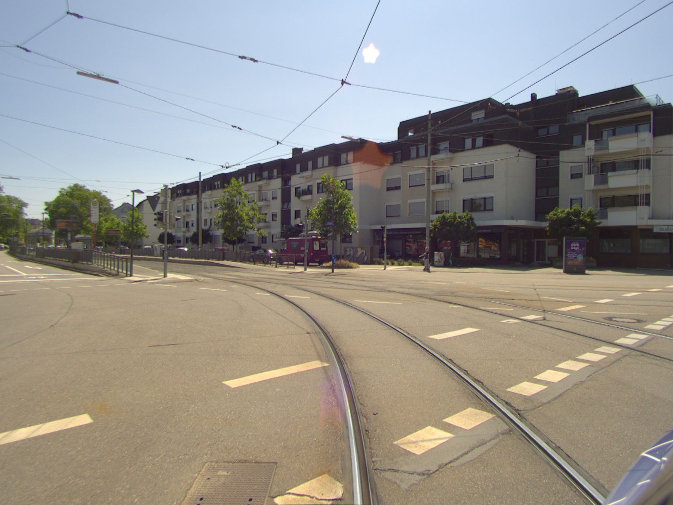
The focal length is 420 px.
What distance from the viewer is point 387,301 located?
11.7 m

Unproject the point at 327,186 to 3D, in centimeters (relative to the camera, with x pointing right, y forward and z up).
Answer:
(-81, 3418, 521)

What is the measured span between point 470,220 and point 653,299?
21047mm

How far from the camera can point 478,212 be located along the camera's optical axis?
3805 centimetres

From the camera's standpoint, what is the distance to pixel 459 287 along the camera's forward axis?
1626 cm

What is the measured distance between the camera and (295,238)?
3775 centimetres

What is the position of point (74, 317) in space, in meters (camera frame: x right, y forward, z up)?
(-5.68, 8.84, -1.37)

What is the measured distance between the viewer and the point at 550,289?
15672mm

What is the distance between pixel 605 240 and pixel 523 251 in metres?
6.78

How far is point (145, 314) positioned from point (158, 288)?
20.7 ft

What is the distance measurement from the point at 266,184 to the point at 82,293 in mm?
43670

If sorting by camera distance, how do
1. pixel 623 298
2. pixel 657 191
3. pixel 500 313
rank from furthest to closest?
pixel 657 191, pixel 623 298, pixel 500 313

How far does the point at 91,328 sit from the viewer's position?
7729 millimetres

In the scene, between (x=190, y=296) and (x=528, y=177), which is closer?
(x=190, y=296)

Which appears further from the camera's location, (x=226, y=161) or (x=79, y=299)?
(x=226, y=161)

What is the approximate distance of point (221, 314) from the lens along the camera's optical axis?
913 centimetres

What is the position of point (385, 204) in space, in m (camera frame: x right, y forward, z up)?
(5.28, 45.66, 5.03)

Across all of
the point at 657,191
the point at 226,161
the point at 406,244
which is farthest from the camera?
the point at 406,244

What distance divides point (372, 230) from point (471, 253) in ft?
35.2

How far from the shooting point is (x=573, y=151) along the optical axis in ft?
124

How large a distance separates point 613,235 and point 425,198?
16.1 m

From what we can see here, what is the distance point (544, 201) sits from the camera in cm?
3972

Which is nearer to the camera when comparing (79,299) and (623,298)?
(79,299)
